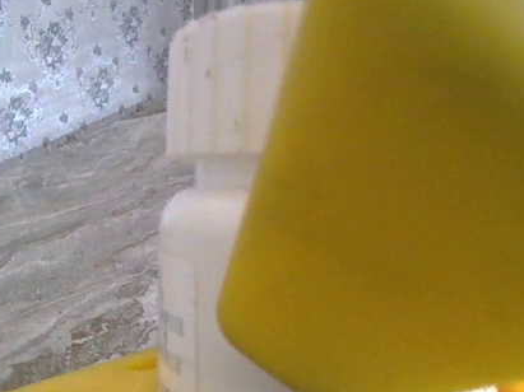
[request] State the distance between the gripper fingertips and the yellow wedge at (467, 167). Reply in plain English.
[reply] Distance from the fingertips to the yellow wedge at (467, 167): 68 mm.
